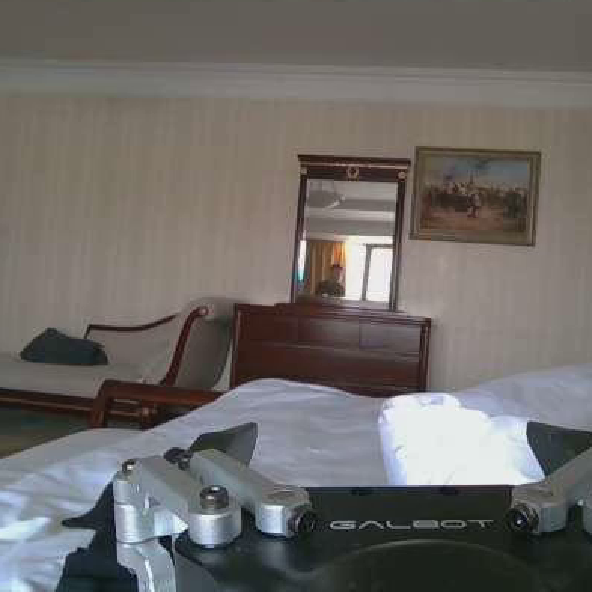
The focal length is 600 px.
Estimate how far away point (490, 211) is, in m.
3.642
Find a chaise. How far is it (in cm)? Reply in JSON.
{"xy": [180, 350], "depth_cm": 315.7}
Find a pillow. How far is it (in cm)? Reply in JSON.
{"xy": [51, 347], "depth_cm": 361.7}
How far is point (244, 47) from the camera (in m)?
3.553
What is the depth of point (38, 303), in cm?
398.2
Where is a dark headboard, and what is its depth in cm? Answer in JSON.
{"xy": [353, 350], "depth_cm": 330.1}
